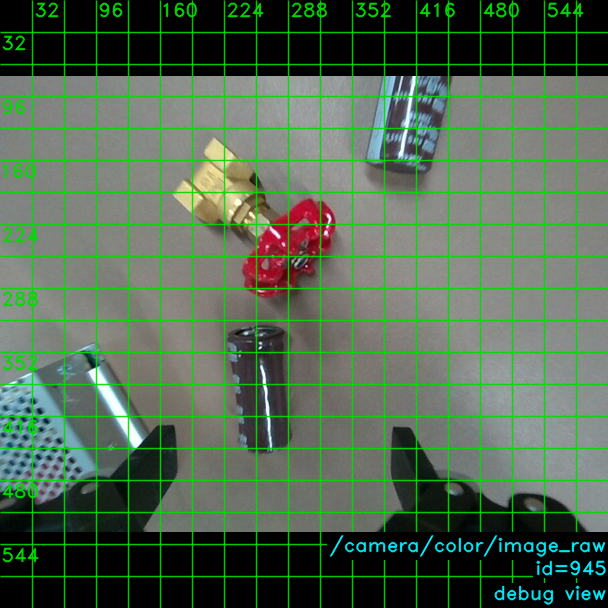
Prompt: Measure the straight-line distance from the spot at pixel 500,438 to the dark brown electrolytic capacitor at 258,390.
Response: 13.8 centimetres

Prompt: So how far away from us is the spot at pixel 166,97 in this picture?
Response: 18.6 centimetres

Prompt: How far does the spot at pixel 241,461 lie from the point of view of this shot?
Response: 22.4 centimetres

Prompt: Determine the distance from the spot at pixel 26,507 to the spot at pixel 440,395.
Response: 18.3 centimetres

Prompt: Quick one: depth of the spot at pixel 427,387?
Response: 20.3 centimetres

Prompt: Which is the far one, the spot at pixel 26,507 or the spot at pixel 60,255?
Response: the spot at pixel 60,255

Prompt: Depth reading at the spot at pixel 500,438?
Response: 20.6 centimetres

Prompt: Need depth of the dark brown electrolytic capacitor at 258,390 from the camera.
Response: 18.2 centimetres

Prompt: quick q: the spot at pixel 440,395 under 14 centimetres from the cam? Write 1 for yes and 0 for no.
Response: 0

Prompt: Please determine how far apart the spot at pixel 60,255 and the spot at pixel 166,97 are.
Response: 10.6 centimetres

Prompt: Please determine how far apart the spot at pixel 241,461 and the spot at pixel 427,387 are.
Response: 12.0 centimetres

